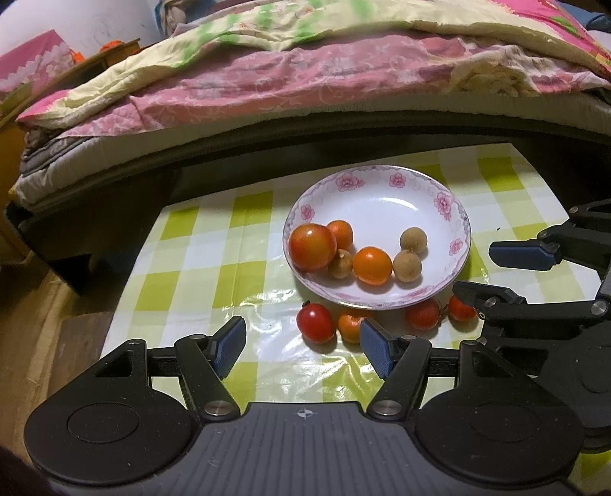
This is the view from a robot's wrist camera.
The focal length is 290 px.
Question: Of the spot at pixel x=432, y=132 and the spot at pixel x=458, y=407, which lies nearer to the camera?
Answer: spot at pixel x=458, y=407

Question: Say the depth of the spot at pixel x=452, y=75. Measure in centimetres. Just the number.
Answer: 24.2

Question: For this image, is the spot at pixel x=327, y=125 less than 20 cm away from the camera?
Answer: no

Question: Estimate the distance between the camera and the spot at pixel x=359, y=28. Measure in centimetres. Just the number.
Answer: 27.3

